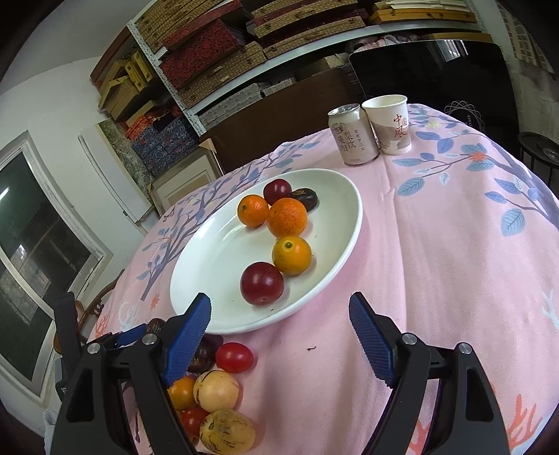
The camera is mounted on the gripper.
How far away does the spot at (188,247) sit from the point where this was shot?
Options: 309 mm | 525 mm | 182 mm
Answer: 309 mm
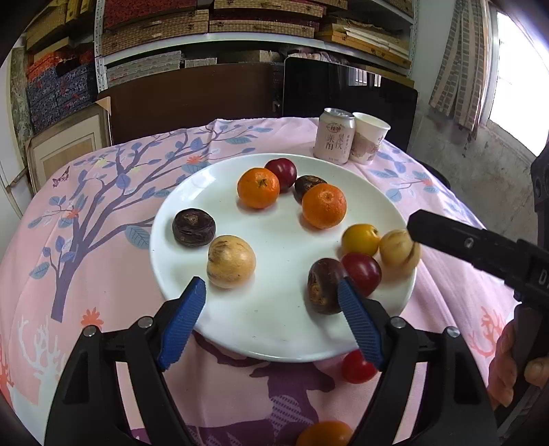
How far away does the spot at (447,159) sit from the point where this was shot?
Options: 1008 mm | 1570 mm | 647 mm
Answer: 1008 mm
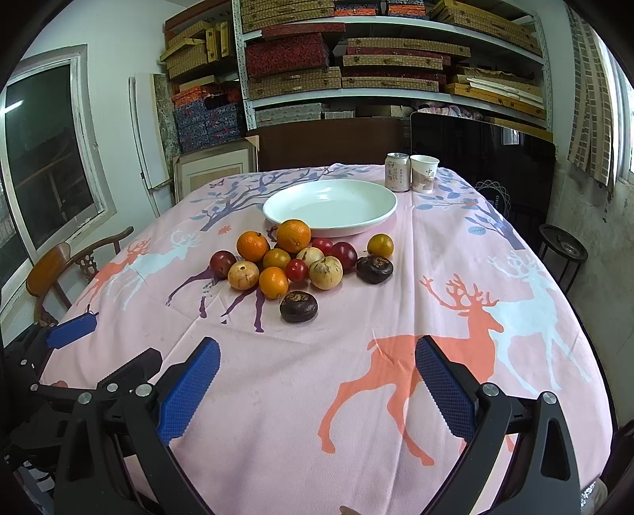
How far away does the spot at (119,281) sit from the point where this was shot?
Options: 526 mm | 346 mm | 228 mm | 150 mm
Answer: 346 mm
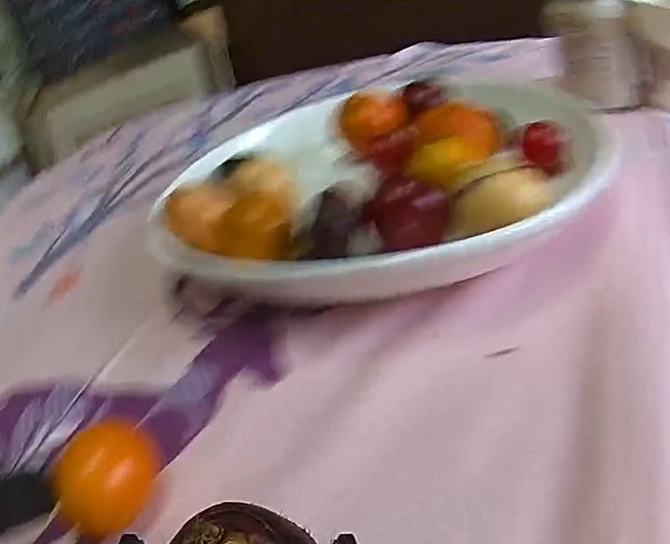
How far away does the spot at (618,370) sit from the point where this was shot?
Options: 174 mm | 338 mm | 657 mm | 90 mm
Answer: 174 mm
